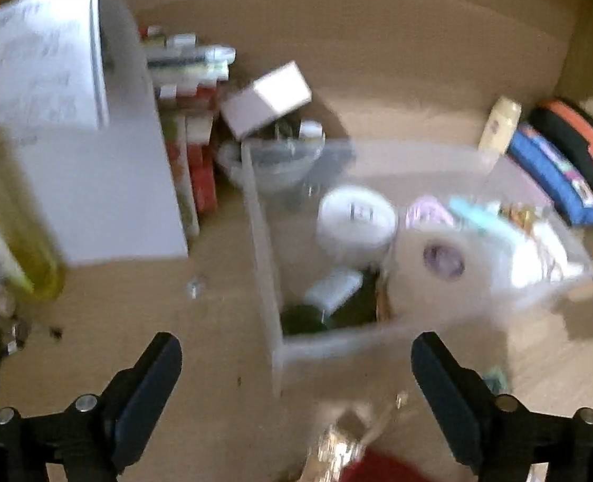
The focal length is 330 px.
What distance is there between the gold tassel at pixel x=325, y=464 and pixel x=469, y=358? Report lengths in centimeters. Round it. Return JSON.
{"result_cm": 13}
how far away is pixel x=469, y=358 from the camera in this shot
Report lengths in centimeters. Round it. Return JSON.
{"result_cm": 21}
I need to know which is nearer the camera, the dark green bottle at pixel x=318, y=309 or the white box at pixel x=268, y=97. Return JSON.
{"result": "dark green bottle"}
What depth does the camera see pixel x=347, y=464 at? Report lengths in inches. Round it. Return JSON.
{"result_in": 6}
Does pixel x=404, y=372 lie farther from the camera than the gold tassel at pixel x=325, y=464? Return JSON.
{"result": true}
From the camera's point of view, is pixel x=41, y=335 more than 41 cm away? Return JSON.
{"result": false}
